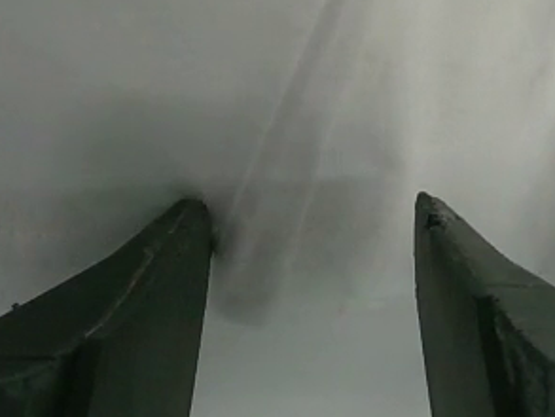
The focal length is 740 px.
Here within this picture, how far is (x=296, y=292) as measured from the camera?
0.601 ft

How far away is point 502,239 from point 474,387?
4.08 inches

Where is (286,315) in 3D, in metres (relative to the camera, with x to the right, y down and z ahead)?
(0.002, 0.026, 0.188)

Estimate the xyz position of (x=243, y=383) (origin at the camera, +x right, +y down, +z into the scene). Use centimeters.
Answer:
(-0.9, 4.5, 20.1)

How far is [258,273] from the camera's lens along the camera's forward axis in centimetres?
17.5

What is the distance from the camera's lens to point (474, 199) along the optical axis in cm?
17.7

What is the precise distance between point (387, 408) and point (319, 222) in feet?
0.276

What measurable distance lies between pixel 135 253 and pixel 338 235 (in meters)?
0.070

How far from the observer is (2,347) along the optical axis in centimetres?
7.8

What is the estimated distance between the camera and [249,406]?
0.685ft

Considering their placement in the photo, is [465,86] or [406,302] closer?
[465,86]

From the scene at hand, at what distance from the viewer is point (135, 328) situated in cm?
9.2

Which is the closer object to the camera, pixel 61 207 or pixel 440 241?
pixel 440 241

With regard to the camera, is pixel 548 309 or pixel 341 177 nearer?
pixel 548 309

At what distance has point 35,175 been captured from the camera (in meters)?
0.142

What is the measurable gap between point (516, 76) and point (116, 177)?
8.6 centimetres

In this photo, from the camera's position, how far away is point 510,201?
182mm

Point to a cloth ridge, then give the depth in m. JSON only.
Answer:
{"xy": [313, 103], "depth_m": 0.147}
